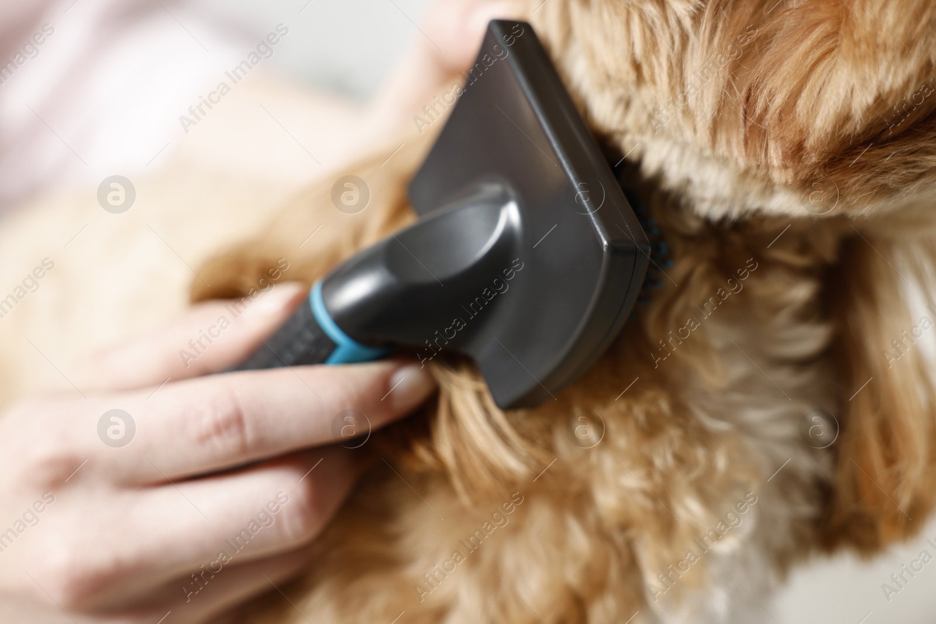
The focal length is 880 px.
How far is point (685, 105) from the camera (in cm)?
17.1
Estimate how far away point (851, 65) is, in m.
0.156
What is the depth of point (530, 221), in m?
0.184
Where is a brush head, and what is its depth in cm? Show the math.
Pixel: (536, 221)
Endpoints: (505, 23), (555, 393)
Size in pixels = sqrt((555 - 505)^2 + (393 - 23)^2) = 373 px
Real size ≈ 7.8 cm
Depth = focal length * real size / size in pixels = 880 * 7.8 / 373 = 18.4 cm
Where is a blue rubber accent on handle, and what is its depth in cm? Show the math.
Pixel: (339, 336)
Endpoints: (309, 293), (362, 361)
Size in pixels = sqrt((362 - 309)^2 + (361 - 293)^2) = 86 px
Real size ≈ 2.0 cm
Depth = focal length * real size / size in pixels = 880 * 2.0 / 86 = 20.5 cm
